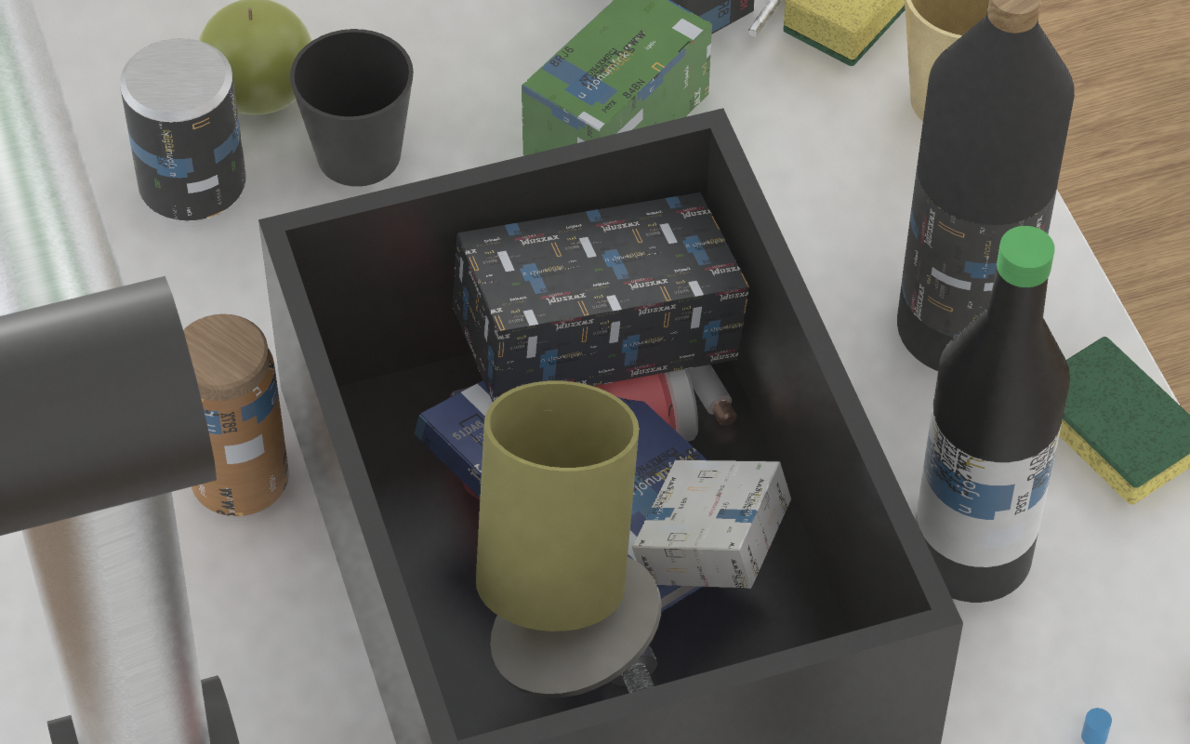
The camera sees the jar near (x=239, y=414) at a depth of 183cm.
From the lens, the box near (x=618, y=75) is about 205cm away.
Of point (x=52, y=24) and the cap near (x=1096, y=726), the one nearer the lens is the cap near (x=1096, y=726).
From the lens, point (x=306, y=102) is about 202cm away.
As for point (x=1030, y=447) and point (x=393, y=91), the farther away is point (x=393, y=91).
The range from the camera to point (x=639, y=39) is 207cm.
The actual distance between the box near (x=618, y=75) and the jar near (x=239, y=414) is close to 39cm.
